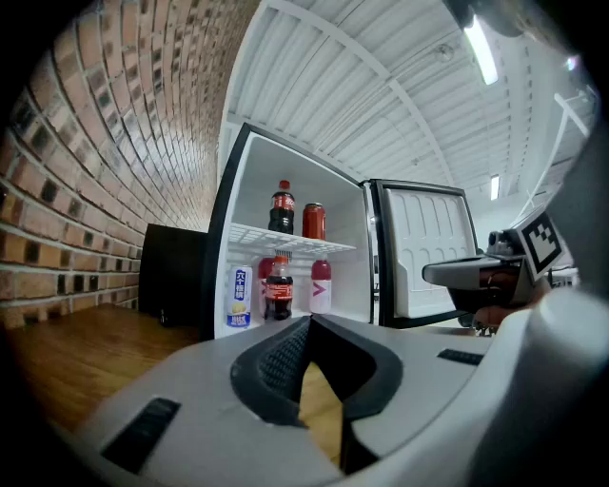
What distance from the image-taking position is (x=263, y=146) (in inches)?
10.99

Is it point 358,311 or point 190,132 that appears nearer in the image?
point 358,311

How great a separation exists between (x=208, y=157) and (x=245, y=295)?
1.68 meters

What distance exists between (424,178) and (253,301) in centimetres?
359.7

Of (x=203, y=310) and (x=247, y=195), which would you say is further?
(x=247, y=195)

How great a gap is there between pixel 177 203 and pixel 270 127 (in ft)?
5.15

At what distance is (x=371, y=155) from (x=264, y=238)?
249.7 cm

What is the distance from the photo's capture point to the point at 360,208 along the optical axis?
17.41 inches

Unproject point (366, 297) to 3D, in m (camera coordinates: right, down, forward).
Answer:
(0.175, 0.158, 0.380)

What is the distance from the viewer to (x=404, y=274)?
311 millimetres

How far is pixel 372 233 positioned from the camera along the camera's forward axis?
412mm

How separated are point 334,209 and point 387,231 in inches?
8.87

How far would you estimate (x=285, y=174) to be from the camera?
1.230 ft

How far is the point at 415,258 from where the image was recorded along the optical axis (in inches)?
14.12

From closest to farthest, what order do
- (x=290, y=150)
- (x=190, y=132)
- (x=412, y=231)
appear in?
(x=290, y=150) < (x=412, y=231) < (x=190, y=132)

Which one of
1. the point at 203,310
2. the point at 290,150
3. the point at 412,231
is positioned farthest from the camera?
the point at 412,231

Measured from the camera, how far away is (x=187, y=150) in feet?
2.33

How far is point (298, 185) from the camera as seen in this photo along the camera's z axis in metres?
0.42

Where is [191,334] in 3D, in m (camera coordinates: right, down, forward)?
(-0.302, 0.244, 0.281)

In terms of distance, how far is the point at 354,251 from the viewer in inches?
17.20

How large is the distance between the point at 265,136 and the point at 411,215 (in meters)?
0.46

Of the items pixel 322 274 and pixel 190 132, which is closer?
pixel 322 274

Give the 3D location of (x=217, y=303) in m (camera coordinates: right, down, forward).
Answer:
(-0.125, 0.087, 0.175)
